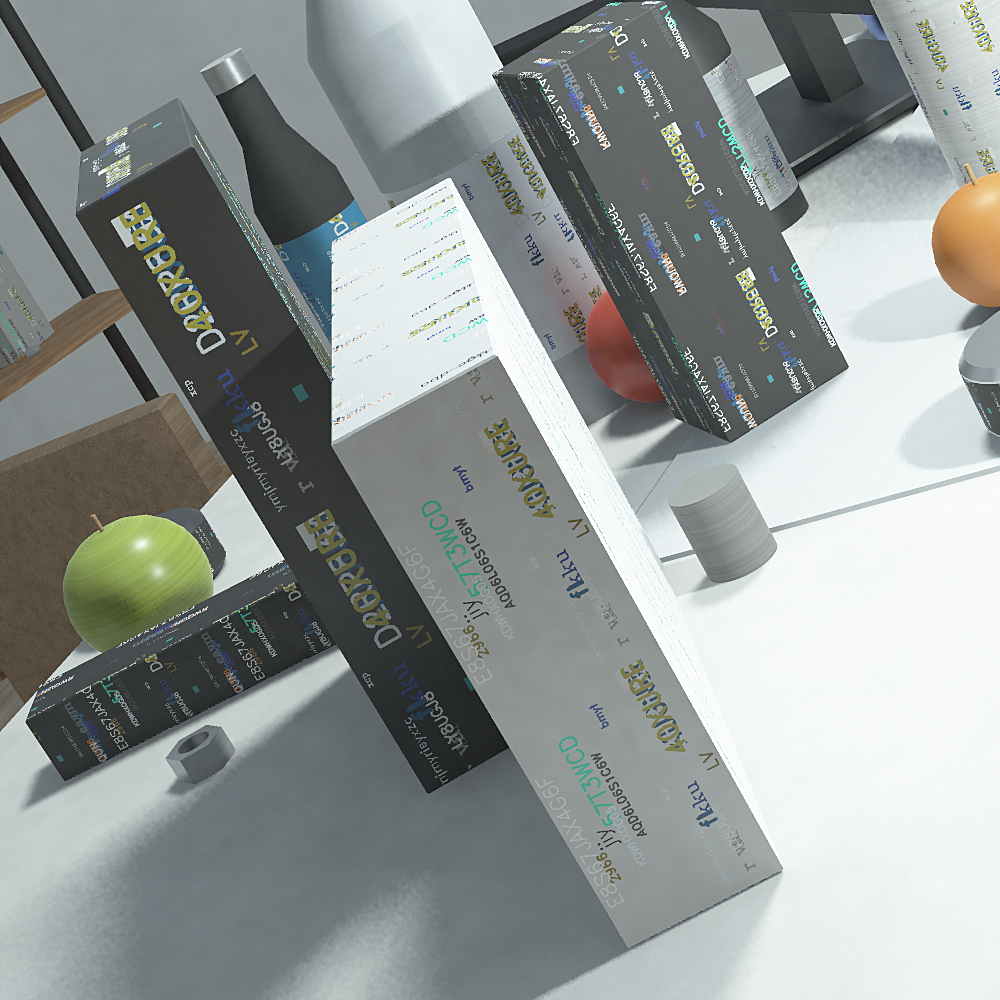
[INFO] the point at (715, 372) compared to the box at (274, 421), nearer: box at (274, 421)
[INFO] the point at (142, 684) compared to the point at (965, 598), nearer: point at (965, 598)
[INFO] the point at (800, 891) compared to the point at (36, 429), nearer: point at (800, 891)
[INFO] the point at (59, 760) compared to the point at (841, 136), nearer: point at (59, 760)
[INFO] spatial distance the point at (800, 891) to the box at (274, 421) (m): 0.280
